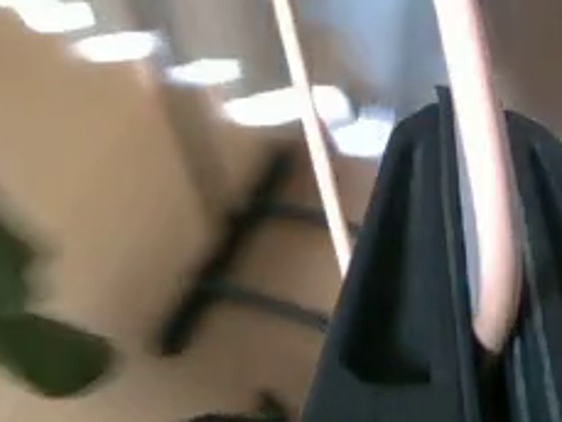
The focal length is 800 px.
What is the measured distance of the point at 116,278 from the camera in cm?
126.8

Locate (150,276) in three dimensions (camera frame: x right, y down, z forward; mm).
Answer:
(-188, 97, 1258)

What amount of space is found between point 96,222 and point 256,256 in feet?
0.88

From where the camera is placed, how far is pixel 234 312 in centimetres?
120.0

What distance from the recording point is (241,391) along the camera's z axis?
1142 millimetres

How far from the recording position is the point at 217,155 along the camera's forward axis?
1.33 m

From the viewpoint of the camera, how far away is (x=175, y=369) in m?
1.18

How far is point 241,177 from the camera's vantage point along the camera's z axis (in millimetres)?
1304

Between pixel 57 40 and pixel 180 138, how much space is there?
32.7cm

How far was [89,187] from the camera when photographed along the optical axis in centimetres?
135.3

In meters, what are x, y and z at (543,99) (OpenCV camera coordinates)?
(0.382, -0.161, 1.120)

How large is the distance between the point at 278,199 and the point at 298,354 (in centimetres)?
25.2

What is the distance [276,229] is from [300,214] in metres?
0.04

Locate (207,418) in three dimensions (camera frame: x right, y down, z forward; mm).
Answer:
(-93, 280, 1130)

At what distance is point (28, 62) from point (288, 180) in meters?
0.54

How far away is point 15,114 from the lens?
1447 millimetres

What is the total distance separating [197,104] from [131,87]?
0.13 metres

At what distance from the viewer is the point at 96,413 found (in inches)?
45.98
